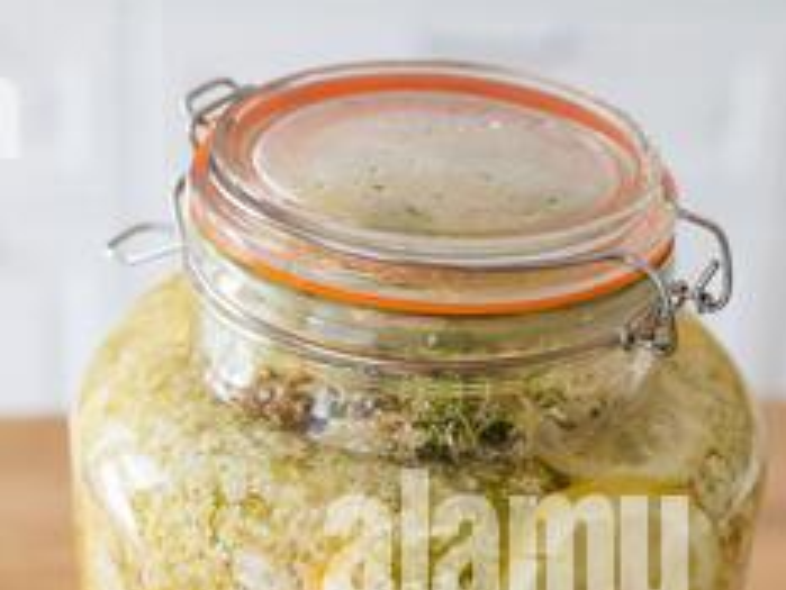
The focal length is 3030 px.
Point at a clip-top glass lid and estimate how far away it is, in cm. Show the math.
Pixel: (430, 187)
Edges: (190, 173), (672, 207)
Apparent size = sqrt((672 - 190)**2 + (207 - 173)**2) = 483 px
Real size ~ 10.7 cm
Distance from the camera = focal length * real size / apparent size = 3030 * 10.7 / 483 = 67.1 cm
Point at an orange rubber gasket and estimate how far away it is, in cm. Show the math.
Pixel: (423, 82)
Edges: (193, 153), (672, 234)
Apparent size = sqrt((672 - 193)**2 + (234 - 153)**2) = 486 px
Real size ~ 11.1 cm
Distance from the camera = focal length * real size / apparent size = 3030 * 11.1 / 486 = 69.2 cm
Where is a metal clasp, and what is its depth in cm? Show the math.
Pixel: (683, 291)
Edges: (639, 345), (726, 234)
Apparent size = sqrt((726 - 639)**2 + (345 - 234)**2) = 141 px
Real size ~ 3.2 cm
Distance from the camera = focal length * real size / apparent size = 3030 * 3.2 / 141 = 68.8 cm
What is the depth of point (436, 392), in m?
0.66
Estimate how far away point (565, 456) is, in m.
0.67
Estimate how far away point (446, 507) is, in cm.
65.7
